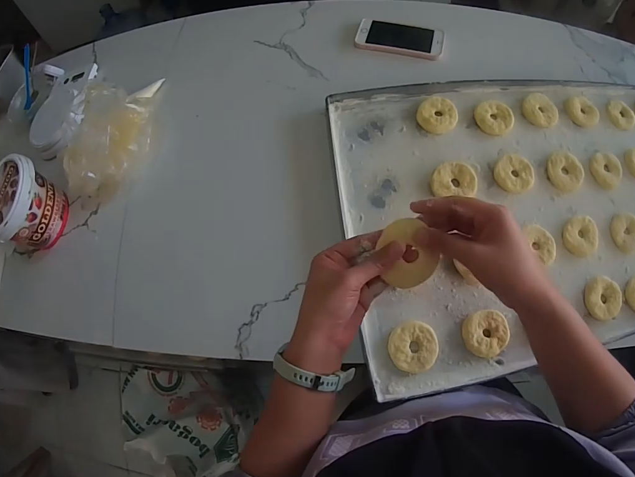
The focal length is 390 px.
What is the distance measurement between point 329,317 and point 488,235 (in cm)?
15.3

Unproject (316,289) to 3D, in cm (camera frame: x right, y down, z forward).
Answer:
(-0.1, 4.5, 34.5)

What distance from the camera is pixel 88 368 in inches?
52.79

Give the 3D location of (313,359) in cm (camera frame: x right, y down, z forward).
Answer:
(-0.6, 10.5, 32.6)

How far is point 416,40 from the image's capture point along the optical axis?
54.6cm

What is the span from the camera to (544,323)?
10.94 inches

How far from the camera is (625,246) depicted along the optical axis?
16.54 inches

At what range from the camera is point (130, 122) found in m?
0.477

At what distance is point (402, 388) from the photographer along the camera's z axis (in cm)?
42.3

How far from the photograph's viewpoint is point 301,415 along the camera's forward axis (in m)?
0.320

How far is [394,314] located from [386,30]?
0.445m

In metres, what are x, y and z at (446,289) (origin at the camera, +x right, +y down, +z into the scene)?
(0.157, 0.062, 0.449)

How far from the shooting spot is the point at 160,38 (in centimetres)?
64.2

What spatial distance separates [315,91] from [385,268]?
326mm

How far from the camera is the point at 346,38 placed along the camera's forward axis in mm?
569

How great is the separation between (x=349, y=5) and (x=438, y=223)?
1.556 ft
